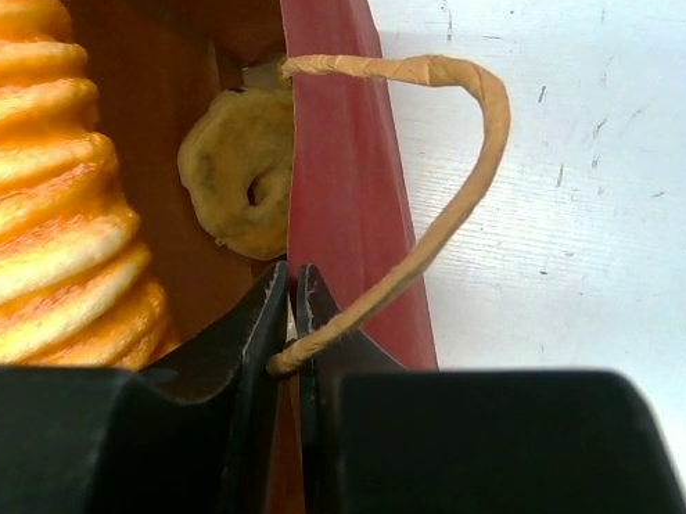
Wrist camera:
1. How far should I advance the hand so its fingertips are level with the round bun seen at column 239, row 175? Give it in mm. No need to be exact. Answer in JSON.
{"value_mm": 142}
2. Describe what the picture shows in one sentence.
A dark gripper is at the twisted brown handle of a red paper bag that holds a round bagel-like item, with a ridged orange object at the left and a scuffed white surface at the right.
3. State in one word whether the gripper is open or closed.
closed
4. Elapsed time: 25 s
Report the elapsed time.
25 s
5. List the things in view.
paper bag with twisted handle, bagel-like item, ridged orange item, gripper, white surface
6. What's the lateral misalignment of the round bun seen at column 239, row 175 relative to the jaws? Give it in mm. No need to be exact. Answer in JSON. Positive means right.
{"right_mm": -40}
